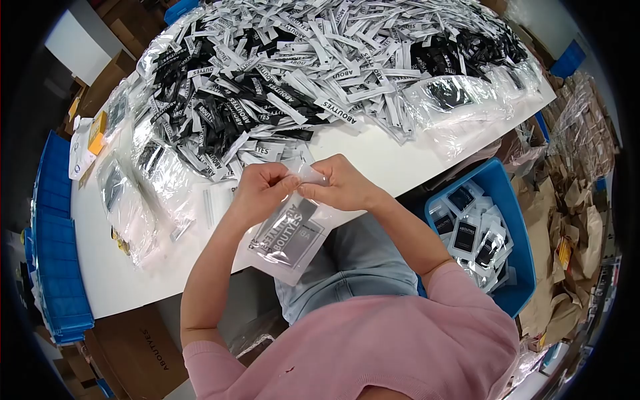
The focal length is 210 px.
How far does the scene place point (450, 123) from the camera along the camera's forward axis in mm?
369

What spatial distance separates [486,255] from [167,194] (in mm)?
994

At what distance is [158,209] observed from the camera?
1.242 feet

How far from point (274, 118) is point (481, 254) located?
0.79 metres

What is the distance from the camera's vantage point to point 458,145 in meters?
0.38

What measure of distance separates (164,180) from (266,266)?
0.32 metres

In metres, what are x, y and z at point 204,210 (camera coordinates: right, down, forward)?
(-0.248, 0.024, 0.405)

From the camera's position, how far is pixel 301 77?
0.44 metres

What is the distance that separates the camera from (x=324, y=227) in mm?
312

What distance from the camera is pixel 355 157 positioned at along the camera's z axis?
43.1 cm

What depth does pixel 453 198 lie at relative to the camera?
25.08 inches

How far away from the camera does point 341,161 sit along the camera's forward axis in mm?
268

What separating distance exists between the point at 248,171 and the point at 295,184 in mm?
66

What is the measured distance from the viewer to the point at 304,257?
0.33 m

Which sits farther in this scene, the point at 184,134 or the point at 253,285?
the point at 253,285

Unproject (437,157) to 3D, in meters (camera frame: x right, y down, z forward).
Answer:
(0.278, -0.097, 0.405)

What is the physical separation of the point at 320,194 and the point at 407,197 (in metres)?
1.04

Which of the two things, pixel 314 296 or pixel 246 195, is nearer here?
pixel 246 195

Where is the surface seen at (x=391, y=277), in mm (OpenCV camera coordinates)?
(185, 193, 458)

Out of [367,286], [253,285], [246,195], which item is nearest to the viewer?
[246,195]

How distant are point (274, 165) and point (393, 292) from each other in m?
0.37

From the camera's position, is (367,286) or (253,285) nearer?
(367,286)

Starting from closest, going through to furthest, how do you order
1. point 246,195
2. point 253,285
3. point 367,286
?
point 246,195
point 367,286
point 253,285
